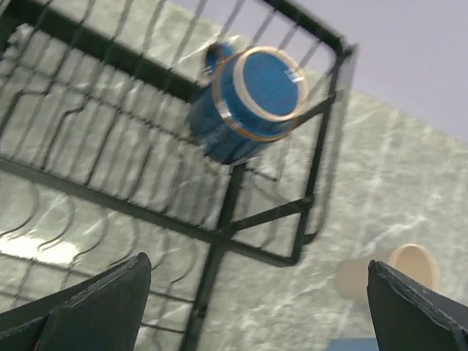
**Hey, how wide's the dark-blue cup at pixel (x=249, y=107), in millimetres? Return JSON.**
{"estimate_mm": 71}

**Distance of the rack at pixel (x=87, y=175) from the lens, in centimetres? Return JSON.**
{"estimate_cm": 43.2}

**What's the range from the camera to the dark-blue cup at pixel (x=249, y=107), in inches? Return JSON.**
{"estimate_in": 9.1}

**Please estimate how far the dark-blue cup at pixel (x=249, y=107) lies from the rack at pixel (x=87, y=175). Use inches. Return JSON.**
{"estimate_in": 11.1}

